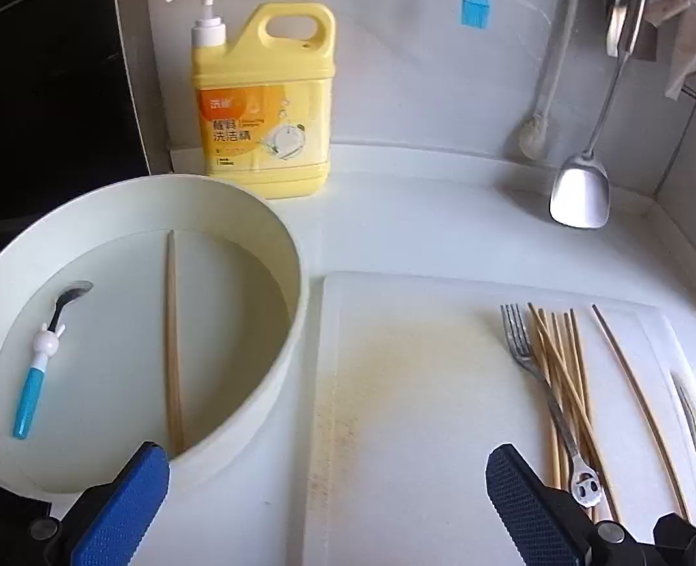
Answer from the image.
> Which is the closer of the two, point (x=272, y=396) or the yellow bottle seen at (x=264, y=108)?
point (x=272, y=396)
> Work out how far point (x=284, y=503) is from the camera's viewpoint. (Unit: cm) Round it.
21
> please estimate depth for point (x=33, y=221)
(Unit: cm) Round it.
41
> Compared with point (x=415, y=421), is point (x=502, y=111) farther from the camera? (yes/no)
yes
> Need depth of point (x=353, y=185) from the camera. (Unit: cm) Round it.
47
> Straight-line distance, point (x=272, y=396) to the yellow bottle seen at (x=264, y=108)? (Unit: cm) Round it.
27
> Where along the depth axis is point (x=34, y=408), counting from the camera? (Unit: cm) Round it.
21
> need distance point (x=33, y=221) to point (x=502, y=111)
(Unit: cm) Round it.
62
